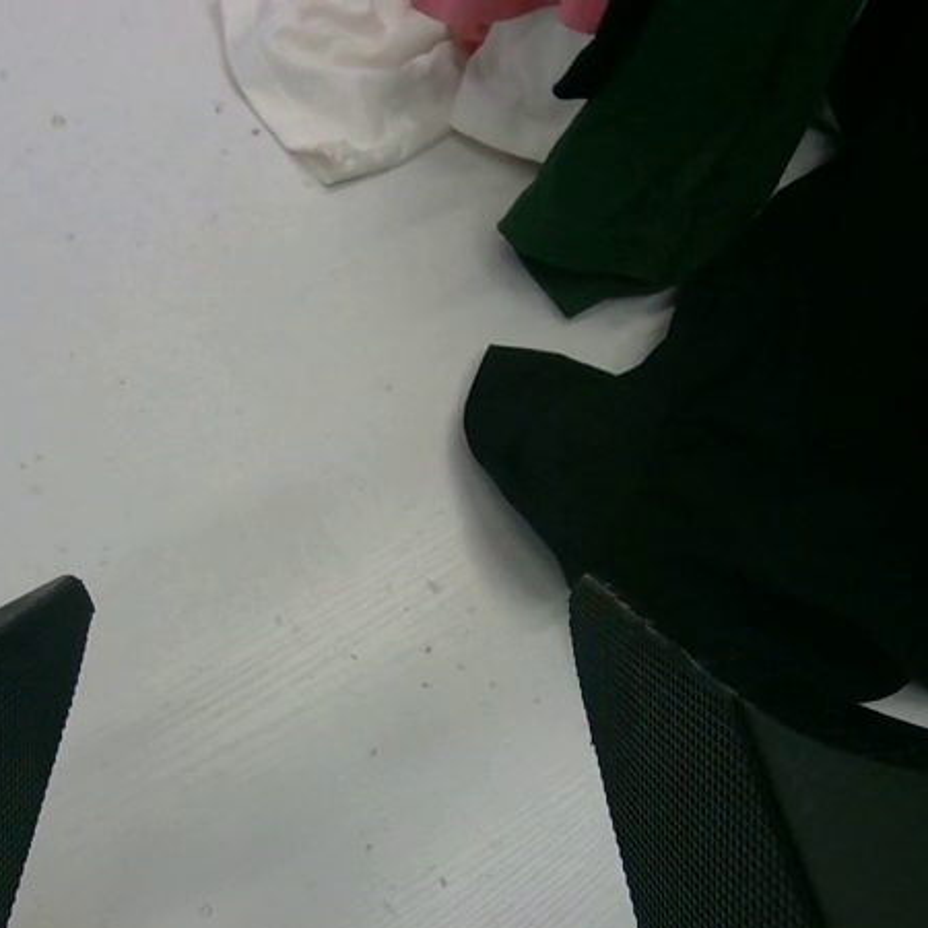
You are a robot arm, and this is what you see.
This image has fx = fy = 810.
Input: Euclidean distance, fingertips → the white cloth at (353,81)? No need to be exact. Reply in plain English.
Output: The gap between the jaw tips and the white cloth at (353,81) is about 17 inches.
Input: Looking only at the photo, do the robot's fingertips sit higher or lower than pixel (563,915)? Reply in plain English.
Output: In the photo, the robot's fingertips appear higher than pixel (563,915).
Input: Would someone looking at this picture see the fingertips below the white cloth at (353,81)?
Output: Yes.
